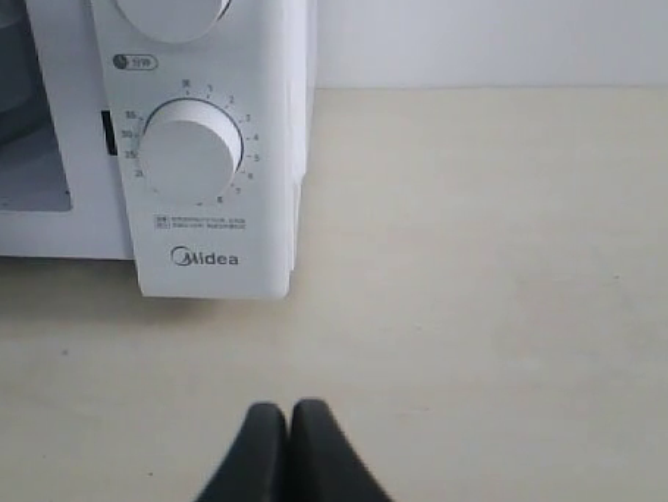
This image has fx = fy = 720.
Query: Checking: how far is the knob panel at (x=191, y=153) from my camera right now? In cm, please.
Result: 31.6cm
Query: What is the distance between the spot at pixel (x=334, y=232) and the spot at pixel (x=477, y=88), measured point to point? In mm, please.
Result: 267mm
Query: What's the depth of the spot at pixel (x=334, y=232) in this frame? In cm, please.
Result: 47.1cm
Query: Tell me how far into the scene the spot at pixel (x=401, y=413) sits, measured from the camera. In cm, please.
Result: 34.6cm
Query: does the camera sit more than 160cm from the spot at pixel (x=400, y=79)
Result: no
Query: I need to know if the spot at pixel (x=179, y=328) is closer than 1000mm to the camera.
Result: yes
